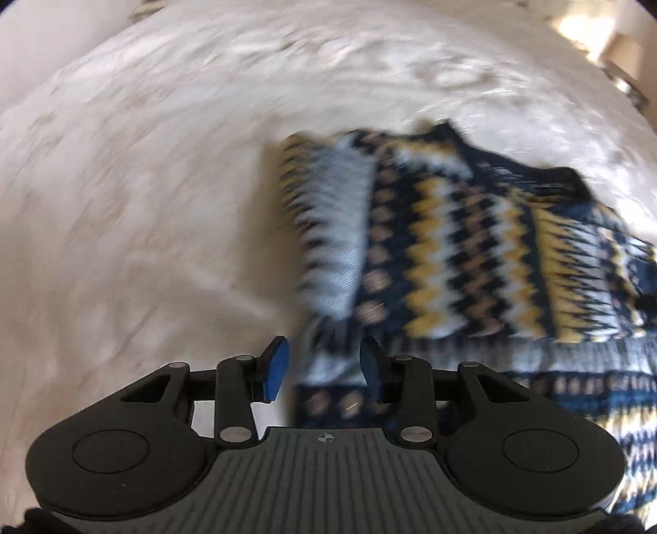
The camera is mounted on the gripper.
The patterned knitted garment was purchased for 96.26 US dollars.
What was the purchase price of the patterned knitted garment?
The patterned knitted garment was purchased for 96.26 US dollars.
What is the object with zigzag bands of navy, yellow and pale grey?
It is a patterned knitted garment that appears to be a sweater.
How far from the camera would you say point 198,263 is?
17.2 cm.
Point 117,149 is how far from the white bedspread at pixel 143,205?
9.3 cm.
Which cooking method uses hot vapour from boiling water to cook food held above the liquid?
Steaming
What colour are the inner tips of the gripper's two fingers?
Blue
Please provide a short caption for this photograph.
A robotic gripper is positioned before a patterned knitted garment lying on a pale, shiny bedspread.
